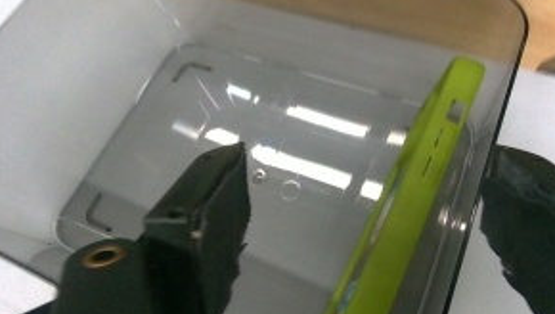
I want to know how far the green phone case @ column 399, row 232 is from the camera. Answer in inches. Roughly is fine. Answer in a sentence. In camera coordinates, the green phone case @ column 399, row 232 has a depth of 6 inches.
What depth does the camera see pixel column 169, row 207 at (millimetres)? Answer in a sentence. The depth of pixel column 169, row 207 is 74 millimetres.
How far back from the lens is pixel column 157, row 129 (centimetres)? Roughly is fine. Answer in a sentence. The z-distance from the camera to pixel column 157, row 129 is 29 centimetres.
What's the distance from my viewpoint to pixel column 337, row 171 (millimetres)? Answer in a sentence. From the lens, pixel column 337, row 171 is about 248 millimetres away.
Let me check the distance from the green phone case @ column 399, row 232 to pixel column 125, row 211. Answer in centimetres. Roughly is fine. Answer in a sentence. The actual distance between the green phone case @ column 399, row 232 and pixel column 125, row 211 is close to 18 centimetres.
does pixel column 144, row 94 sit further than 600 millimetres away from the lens no
